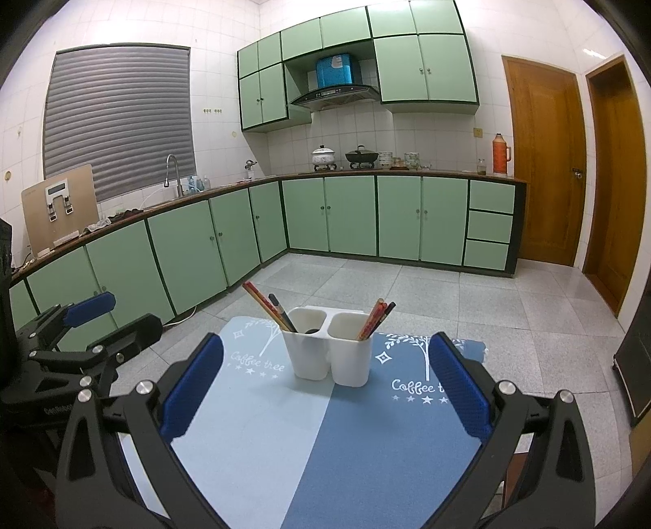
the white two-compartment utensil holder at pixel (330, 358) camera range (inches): 15.9
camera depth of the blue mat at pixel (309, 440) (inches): 12.4
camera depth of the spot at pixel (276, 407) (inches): 14.8
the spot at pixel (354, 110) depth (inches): 85.3
